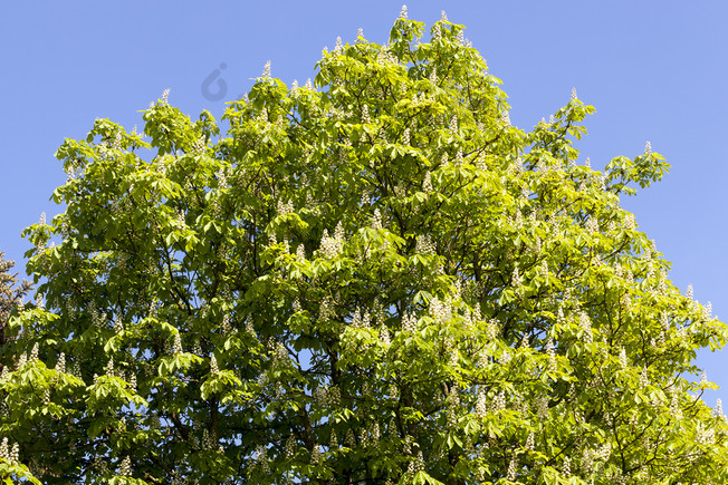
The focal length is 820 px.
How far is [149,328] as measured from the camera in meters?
14.9

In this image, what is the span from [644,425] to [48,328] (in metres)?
10.7

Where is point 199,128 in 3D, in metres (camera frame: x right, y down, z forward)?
(-3.52, -2.43, 17.64)

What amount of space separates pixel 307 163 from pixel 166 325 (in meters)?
4.26

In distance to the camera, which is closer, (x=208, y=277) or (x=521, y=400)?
(x=521, y=400)

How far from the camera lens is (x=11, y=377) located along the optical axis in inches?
517

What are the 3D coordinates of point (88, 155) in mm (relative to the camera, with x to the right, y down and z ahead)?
(-5012, -1586, 15062)

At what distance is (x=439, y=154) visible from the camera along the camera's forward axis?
14.4 m

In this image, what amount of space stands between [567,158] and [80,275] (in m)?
10.4

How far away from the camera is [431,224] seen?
48.1ft

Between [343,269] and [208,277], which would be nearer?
[343,269]

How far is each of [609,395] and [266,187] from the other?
7252 millimetres

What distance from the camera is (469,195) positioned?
14180 millimetres

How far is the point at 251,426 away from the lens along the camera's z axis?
15198 mm

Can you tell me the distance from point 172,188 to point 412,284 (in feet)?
15.0

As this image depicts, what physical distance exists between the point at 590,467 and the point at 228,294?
273 inches

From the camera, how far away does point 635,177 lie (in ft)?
59.0

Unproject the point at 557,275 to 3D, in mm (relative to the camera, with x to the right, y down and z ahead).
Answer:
(3609, 624, 15325)

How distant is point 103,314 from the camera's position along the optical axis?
47.6 feet

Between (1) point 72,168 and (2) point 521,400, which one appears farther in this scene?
(1) point 72,168

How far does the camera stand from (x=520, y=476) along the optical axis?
12.9 metres
